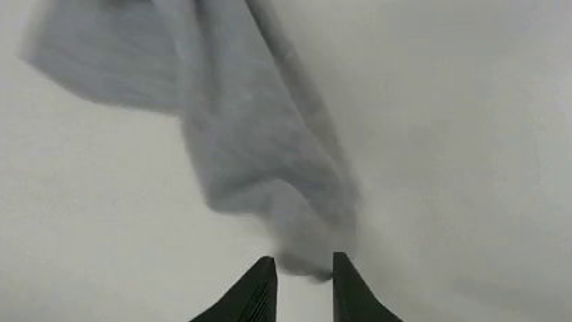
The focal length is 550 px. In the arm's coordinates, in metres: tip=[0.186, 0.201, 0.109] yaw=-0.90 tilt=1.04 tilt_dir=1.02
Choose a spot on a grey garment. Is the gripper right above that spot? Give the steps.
Grey garment: pixel (158, 23)
Spot straight below the gripper: (419, 253)
Gap right in the picture ≈ -0.130 m
Gap up in the picture ≈ 0.117 m
Picture right, in the arm's axes = (cos(yaw), sin(yaw)) = (cos(-0.90), sin(-0.90)) = (0.622, -0.783)
Picture up, in the arm's axes = (-sin(yaw), cos(yaw)) = (0.783, 0.622)
Move = gap right × picture right + gap up × picture up = -0.130 × (0.622, -0.783) + 0.117 × (0.783, 0.622) = (0.011, 0.175) m
New position = tip + move = (0.186, 0.201) + (0.011, 0.175) = (0.197, 0.376) m
Length of the move = √(0.011² + 0.175²) = 0.175 m
Lined up (within 0.02 m)? 0.175 ≥ 0.02, so no
